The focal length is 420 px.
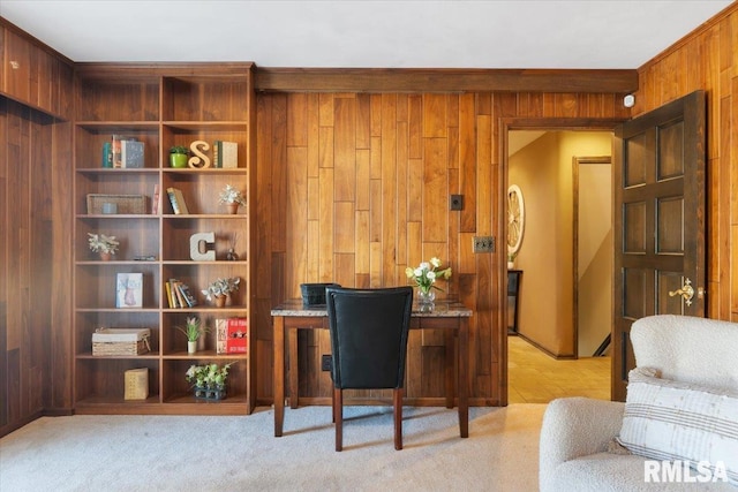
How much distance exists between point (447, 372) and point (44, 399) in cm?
288

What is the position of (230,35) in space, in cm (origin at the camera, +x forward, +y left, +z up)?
(255, 85, 130)

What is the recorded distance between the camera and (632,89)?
305 cm

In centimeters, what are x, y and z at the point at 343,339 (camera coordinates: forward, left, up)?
(235, 15, -53)

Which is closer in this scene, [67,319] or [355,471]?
[355,471]

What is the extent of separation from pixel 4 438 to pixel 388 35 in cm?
342

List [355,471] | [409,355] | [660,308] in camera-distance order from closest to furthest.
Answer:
1. [355,471]
2. [660,308]
3. [409,355]

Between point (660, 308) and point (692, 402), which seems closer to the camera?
point (692, 402)

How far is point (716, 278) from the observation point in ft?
7.64

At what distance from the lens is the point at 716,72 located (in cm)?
235

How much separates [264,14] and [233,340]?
84.4 inches

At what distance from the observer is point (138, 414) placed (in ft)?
9.63

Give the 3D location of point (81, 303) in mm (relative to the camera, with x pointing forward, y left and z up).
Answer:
(3012, 2086, -418)

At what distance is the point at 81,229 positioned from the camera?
3.02 meters

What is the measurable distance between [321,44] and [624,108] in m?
2.29

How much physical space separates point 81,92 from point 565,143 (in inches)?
178

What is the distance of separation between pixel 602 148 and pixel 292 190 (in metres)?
3.51

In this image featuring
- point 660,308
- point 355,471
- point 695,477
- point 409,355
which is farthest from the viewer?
point 409,355

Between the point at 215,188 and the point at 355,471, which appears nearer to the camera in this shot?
the point at 355,471

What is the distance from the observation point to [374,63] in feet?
9.75

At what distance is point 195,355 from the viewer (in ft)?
9.73

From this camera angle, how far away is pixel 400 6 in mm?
2225

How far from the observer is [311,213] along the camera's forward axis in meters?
3.16
